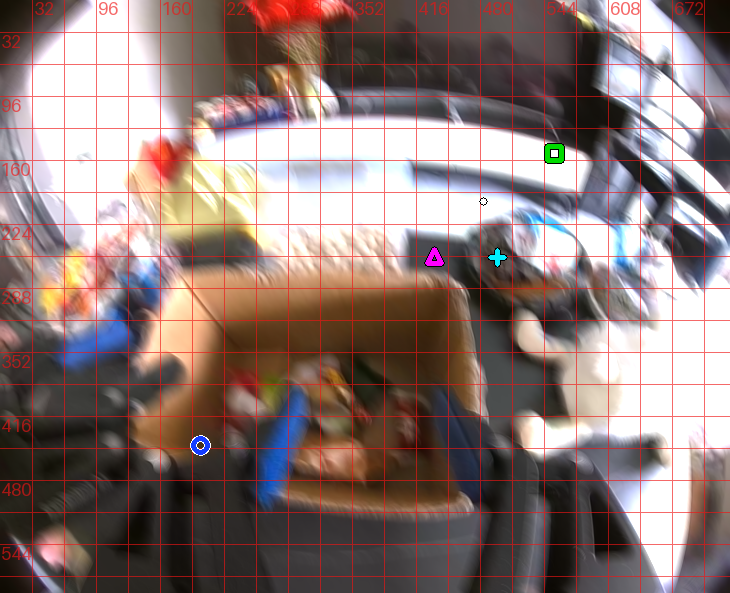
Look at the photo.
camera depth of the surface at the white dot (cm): 120.8
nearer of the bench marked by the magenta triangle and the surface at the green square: bench marked by the magenta triangle
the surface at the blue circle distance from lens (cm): 22.5
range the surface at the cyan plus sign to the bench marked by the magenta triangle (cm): 10.0
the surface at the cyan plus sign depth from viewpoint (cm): 35.3
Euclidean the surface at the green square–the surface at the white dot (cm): 44.3
